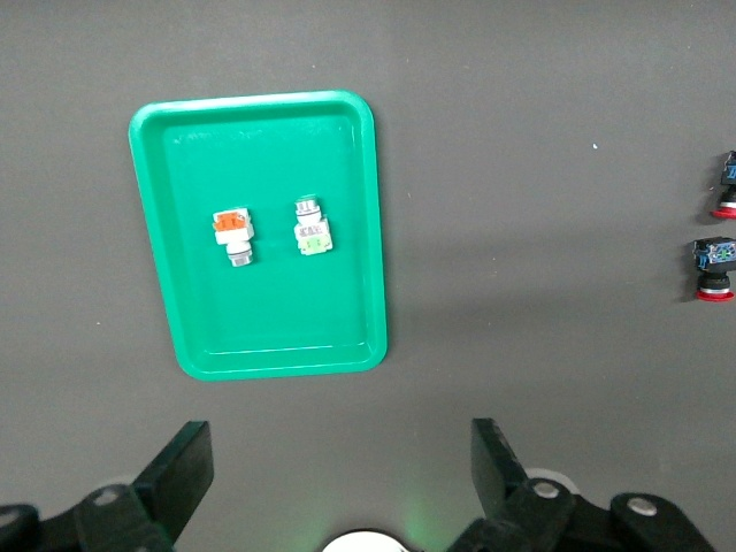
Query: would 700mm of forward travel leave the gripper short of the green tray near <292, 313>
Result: no
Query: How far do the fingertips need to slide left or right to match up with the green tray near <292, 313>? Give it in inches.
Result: 3.6in left, approximately.
